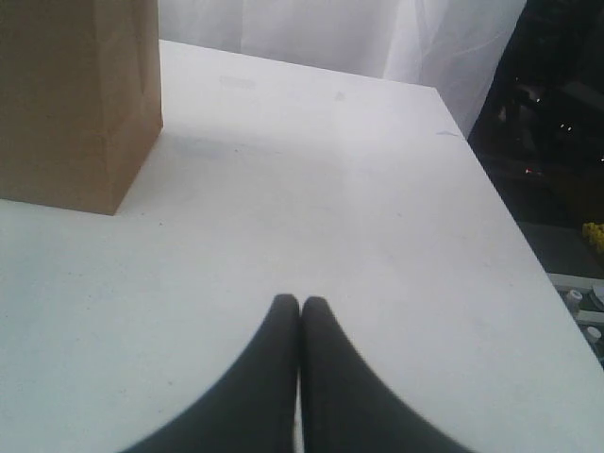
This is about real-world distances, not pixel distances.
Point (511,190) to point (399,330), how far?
About 161.0 centimetres
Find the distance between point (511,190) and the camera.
About 175.4 centimetres
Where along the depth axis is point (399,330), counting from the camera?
About 32.0 centimetres
